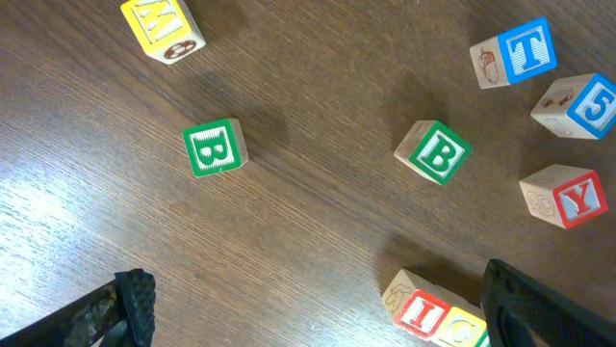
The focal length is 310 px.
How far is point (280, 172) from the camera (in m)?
0.221
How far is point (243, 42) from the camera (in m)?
0.206
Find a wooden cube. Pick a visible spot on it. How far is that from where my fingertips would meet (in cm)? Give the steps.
Where the fingertips would meet: pixel (304, 284), depth ~ 9.5 cm
Wooden cube: pixel (561, 189), depth ~ 19.9 cm
Ahead = object depth - fingertip depth = 19.9 - 9.5 = 10.4 cm
Right of the fingertips ~ 16.4 cm
Down from the fingertips ~ -2.4 cm
Total distance = sqrt(ahead**2 + right**2 + down**2) = sqrt(10.4**2 + 16.4**2 + (-2.4)**2) = 19.6 cm
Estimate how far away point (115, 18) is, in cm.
20.2
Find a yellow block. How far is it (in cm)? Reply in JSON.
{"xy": [460, 331], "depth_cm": 21.3}
